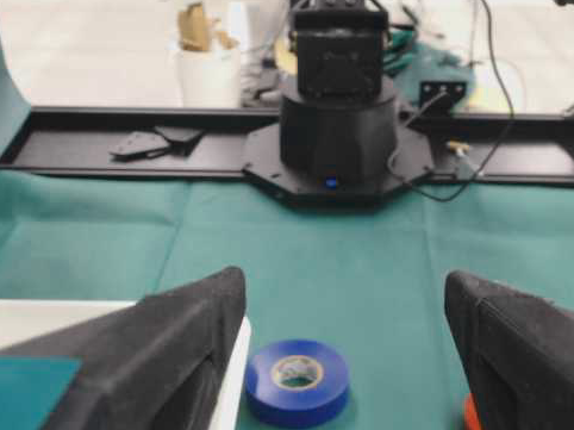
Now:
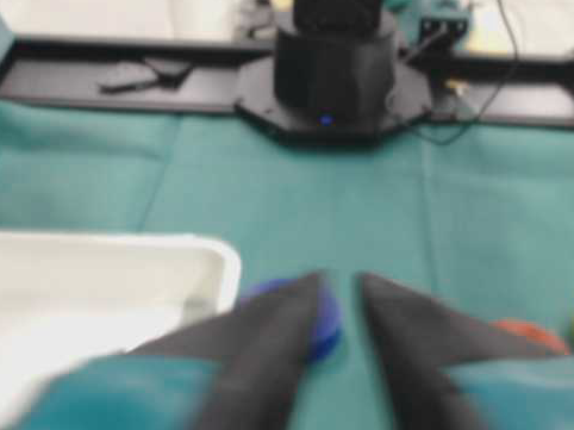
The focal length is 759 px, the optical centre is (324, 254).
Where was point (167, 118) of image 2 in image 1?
[178, 184]
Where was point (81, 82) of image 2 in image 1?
[95, 151]
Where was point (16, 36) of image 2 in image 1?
[32, 108]
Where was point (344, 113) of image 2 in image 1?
[349, 176]
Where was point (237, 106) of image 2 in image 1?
[246, 171]
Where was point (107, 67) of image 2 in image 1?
[120, 136]
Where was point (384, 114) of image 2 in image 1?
[387, 176]
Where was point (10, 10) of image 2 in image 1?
[25, 82]
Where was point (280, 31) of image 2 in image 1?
[286, 99]
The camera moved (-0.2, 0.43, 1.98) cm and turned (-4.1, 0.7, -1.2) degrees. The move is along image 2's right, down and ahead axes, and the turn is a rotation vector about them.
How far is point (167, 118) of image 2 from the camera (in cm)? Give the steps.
In image 1: (178, 184)
Lens distortion: small
With the camera's turn undone = (178, 184) rotated by (4.1, -0.7, 1.2) degrees = (169, 125)
Parallax in y = 125 - 118 = 7 px, too small to triangulate
Estimated depth ≈ 77.5 cm
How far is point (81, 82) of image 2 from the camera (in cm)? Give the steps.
In image 1: (95, 151)
Lens distortion: small
With the camera's turn undone = (95, 151) rotated by (4.1, -0.7, 1.2) degrees = (85, 90)
Parallax in y = 90 - 82 = 8 px, too small to triangulate
Estimated depth ≈ 83.5 cm
